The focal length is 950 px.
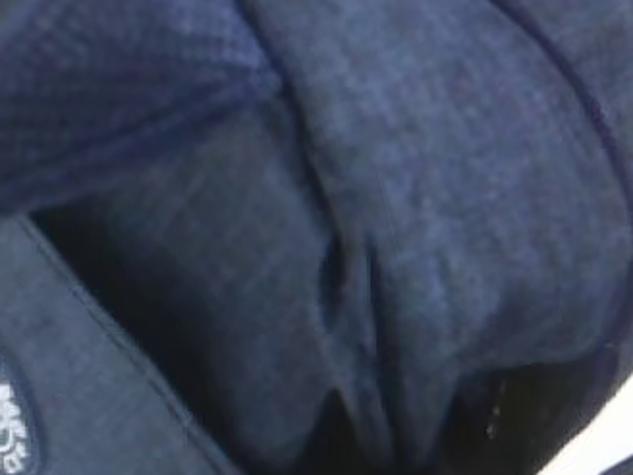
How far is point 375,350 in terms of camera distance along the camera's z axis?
3.86 inches

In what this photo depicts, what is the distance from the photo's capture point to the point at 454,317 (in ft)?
0.315

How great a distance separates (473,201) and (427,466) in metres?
0.027

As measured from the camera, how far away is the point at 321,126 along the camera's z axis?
3.75 inches

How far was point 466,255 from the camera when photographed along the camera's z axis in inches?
3.80

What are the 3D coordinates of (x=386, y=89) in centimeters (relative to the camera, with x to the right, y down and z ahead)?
(0.7, -1.5, 9.5)

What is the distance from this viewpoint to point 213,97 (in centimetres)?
10.1

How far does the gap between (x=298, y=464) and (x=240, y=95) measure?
0.039 m

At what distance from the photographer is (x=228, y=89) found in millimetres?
100

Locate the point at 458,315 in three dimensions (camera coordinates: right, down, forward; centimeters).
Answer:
(1.4, 0.8, 9.6)

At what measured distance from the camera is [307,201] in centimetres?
10.4

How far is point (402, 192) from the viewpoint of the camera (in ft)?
0.310

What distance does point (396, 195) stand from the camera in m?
0.094

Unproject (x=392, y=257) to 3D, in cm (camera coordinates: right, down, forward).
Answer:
(0.8, 0.2, 9.4)
